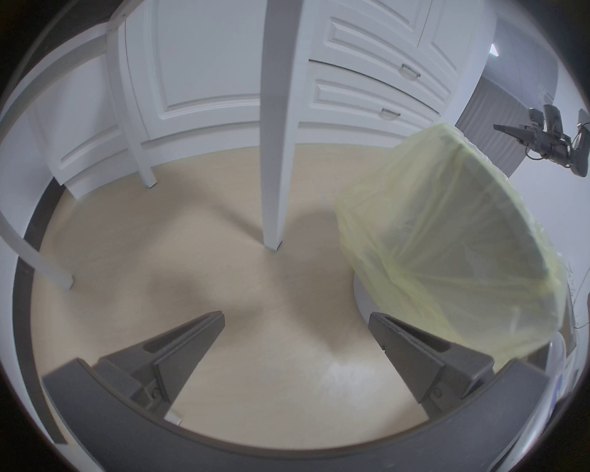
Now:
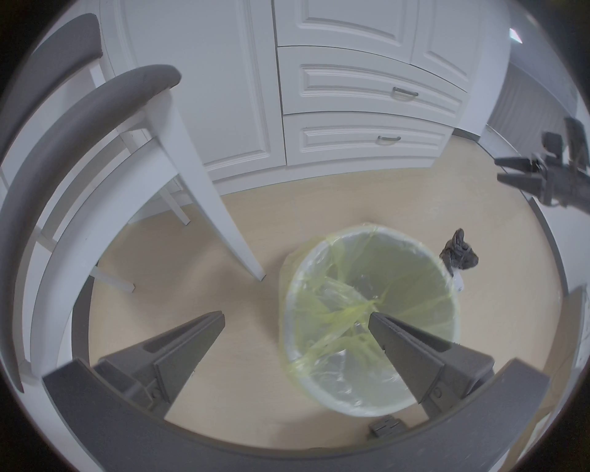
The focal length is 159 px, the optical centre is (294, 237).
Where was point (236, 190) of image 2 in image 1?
[223, 148]
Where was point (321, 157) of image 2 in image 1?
[328, 119]
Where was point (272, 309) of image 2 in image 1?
[302, 291]
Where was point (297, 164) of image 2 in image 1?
[302, 123]
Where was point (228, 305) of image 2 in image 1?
[225, 294]
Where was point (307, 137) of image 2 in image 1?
[320, 91]
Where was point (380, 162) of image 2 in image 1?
[379, 138]
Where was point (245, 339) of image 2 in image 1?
[265, 350]
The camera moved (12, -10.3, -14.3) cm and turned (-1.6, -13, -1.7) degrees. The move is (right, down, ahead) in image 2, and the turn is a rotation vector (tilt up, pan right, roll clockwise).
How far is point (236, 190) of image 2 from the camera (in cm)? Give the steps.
Same point in image 1: (223, 148)
Lens distortion: too large to triangulate
Estimated depth ≈ 59.3 cm
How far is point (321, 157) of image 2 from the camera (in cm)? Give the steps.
Same point in image 1: (328, 119)
Lens distortion: too large to triangulate
Estimated depth ≈ 53.6 cm
